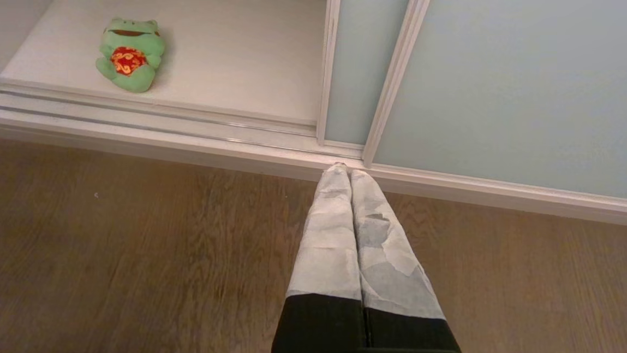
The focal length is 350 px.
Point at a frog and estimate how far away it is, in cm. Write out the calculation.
Position in the image: (129, 53)
Endpoints: (122, 88), (138, 20)
Span in the image = sqrt((138 - 122)^2 + (88 - 20)^2) = 70 px
True span: about 15.5 cm
Distance from the camera = focal length * true span / span in the image = 350 * 15.5 / 70 = 77.5 cm
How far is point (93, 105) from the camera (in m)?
0.758
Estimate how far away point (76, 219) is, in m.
0.714
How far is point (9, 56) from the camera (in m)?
0.784
